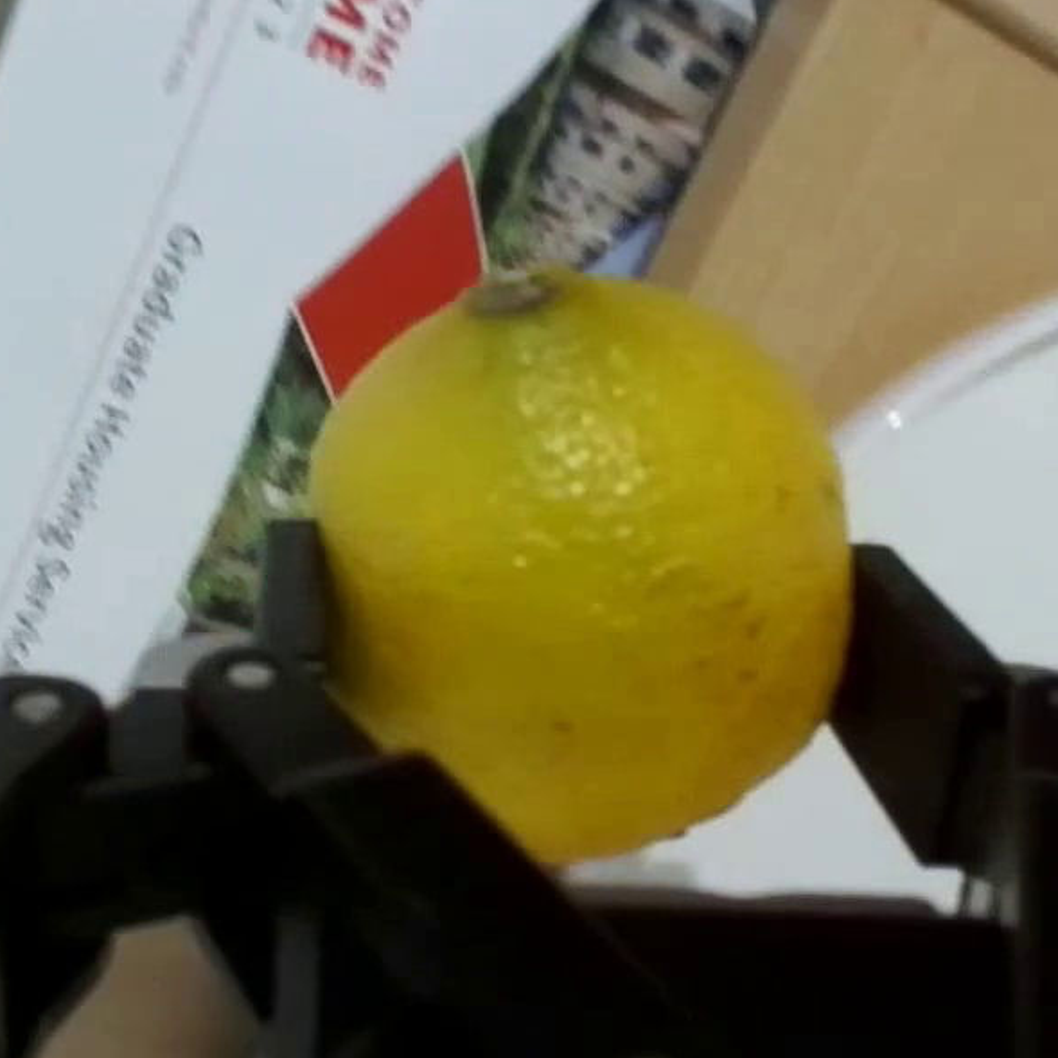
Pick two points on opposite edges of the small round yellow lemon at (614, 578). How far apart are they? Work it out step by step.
Actual size ≈ 6.8 cm
Edges: (352, 382), (815, 728)
Size in pixels = √((815 − 352)² + (728 − 382)²) = 578 px
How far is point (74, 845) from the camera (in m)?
0.110
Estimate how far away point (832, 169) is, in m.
0.240
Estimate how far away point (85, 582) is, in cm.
26.1
